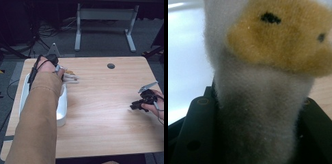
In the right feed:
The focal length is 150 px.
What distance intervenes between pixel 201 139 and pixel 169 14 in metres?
0.258

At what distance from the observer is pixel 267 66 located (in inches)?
2.51

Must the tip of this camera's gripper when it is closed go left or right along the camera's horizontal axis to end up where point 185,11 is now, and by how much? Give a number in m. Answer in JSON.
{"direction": "left", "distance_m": 0.104}

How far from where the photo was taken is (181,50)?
9.84 inches

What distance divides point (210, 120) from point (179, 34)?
233mm

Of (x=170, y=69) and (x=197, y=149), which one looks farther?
(x=170, y=69)

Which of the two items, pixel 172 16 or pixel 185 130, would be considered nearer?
pixel 185 130

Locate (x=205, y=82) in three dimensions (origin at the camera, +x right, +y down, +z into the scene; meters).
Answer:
(-0.082, 0.001, 0.269)

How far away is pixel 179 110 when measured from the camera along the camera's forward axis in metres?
0.262

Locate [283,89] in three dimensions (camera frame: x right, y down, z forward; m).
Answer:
(0.014, 0.003, 0.063)

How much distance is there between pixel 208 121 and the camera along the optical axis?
63 mm

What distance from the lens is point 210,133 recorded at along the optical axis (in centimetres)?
5.6

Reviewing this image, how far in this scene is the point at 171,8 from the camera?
0.237 metres

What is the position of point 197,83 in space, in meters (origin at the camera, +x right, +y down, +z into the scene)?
(-0.097, 0.003, 0.265)

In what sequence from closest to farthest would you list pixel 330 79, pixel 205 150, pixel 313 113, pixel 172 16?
pixel 205 150
pixel 313 113
pixel 172 16
pixel 330 79

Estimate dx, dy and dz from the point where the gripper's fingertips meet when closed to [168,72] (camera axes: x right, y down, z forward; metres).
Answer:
(-0.138, -0.013, 0.141)

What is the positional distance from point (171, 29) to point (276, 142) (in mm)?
258

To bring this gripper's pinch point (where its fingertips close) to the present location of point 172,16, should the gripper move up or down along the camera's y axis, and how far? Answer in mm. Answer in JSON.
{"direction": "up", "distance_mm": 108}

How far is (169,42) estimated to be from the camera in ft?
0.796

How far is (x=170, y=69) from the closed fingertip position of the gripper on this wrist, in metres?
0.196

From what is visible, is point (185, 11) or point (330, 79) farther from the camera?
point (330, 79)

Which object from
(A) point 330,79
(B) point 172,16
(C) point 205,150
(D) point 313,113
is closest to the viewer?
(C) point 205,150

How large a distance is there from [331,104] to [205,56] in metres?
0.294

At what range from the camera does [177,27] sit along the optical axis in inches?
9.57

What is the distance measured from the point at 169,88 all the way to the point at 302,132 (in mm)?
251

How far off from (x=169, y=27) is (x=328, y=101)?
13.98 inches

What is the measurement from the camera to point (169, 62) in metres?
0.247
